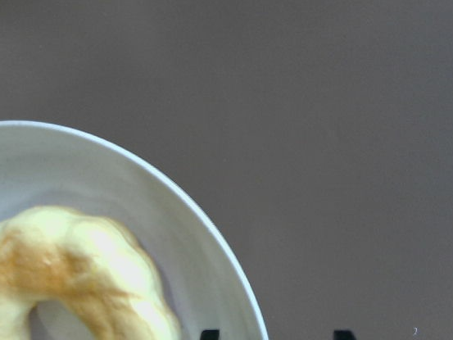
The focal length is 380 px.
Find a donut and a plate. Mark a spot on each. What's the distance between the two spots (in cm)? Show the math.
Donut: at (63, 254), depth: about 14.7 cm
Plate: at (35, 163), depth: about 16.9 cm
Offset across the image: about 4.1 cm
Depth offset = 16.9 - 14.7 = 2.2 cm
Distance = sqrt(offset across the image^2 + depth offset^2) = sqrt(4.1^2 + 2.2^2) = 4.7 cm
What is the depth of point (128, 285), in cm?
14.3
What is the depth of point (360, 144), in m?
0.242
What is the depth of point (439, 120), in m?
0.229
